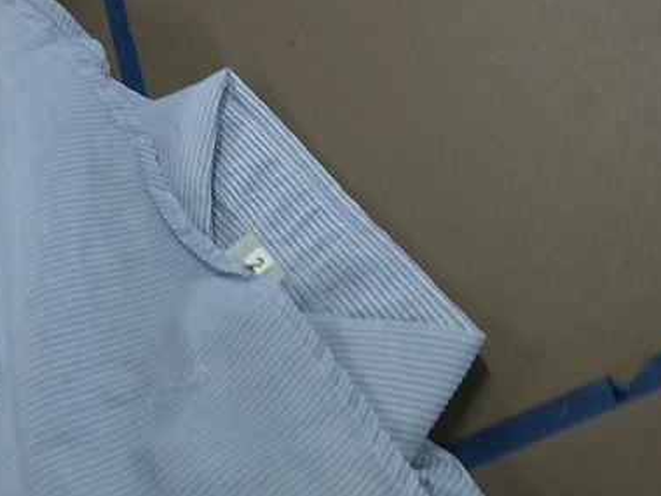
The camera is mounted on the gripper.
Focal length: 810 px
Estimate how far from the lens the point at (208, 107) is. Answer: The estimated depth of the point at (208, 107) from the camera is 33.3 centimeters.
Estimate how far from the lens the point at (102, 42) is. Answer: The estimated depth of the point at (102, 42) from the camera is 38.3 centimeters.
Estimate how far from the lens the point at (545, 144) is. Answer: The estimated depth of the point at (545, 144) from the camera is 27.8 centimeters.
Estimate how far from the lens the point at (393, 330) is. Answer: The estimated depth of the point at (393, 330) from the camera is 25.9 centimeters.
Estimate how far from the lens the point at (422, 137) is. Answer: The estimated depth of the point at (422, 137) from the camera is 29.8 centimeters.
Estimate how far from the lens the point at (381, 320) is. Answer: The estimated depth of the point at (381, 320) from the camera is 26.3 centimeters.
